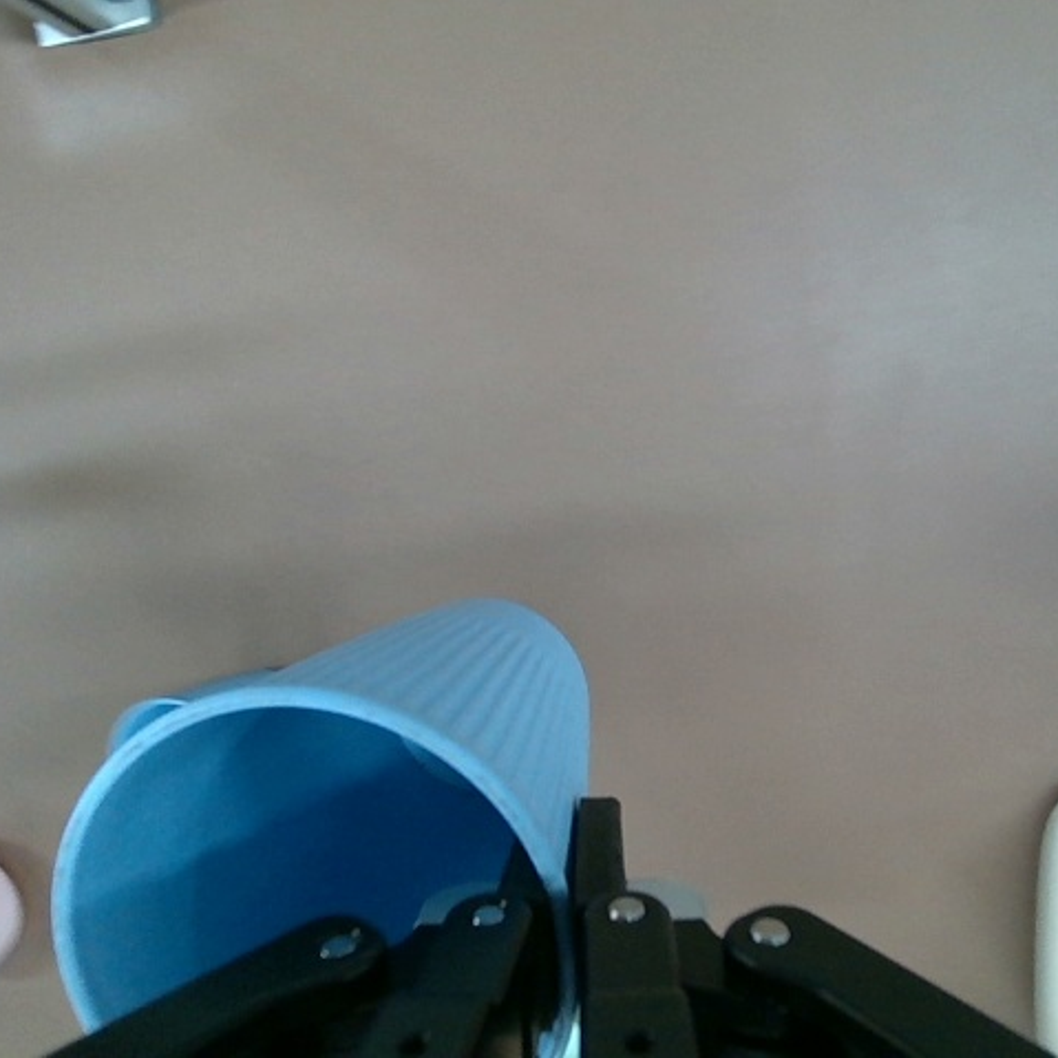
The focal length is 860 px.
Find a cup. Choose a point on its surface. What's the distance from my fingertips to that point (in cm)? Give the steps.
Where the fingertips would meet: at (574, 842), depth: about 16.4 cm
Cup: at (363, 780), depth: about 21.4 cm
Forward = object depth - fingertip depth = 21.4 - 16.4 = 5.0 cm
Right of the fingertips: about -5.6 cm
Down from the fingertips: about 0.3 cm
Total distance = sqrt(forward^2 + right^2 + down^2) = sqrt(5.0^2 + (-5.6)^2 + 0.3^2) = 7.5 cm
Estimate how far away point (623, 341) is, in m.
0.553
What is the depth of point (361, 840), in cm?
20.4
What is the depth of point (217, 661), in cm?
62.7
